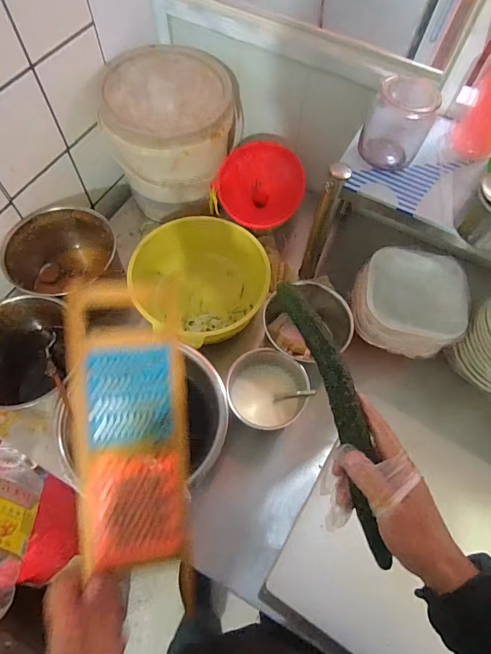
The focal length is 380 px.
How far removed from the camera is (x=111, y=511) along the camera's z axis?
364 mm

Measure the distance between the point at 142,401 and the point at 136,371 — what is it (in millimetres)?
30

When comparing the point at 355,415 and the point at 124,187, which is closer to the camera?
the point at 355,415

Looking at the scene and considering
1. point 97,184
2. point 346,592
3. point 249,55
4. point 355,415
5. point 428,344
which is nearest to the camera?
point 355,415

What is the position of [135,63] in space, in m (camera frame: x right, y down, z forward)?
(-0.209, -0.499, 0.724)

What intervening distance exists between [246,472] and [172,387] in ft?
1.215

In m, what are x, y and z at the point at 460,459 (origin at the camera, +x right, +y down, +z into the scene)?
(0.374, 0.232, 0.665)

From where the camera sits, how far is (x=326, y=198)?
0.597 m

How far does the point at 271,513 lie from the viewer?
25.12 inches

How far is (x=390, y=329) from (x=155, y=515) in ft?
1.593

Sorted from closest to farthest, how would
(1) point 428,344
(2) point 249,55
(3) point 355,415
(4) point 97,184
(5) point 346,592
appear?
(3) point 355,415 → (5) point 346,592 → (1) point 428,344 → (2) point 249,55 → (4) point 97,184

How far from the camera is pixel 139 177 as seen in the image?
29.27 inches

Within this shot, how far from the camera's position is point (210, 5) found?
0.709 meters

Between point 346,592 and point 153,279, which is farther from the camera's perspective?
point 153,279

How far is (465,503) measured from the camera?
25.07 inches

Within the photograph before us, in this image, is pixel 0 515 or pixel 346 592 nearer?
pixel 346 592

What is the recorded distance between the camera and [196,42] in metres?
0.763

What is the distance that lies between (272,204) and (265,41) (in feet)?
0.959

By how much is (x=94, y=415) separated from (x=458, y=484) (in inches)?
24.07

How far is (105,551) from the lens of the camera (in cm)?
36.1

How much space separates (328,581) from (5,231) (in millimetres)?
802

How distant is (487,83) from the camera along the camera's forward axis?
1.718 feet

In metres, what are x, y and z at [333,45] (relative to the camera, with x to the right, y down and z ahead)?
(0.153, -0.493, 0.667)
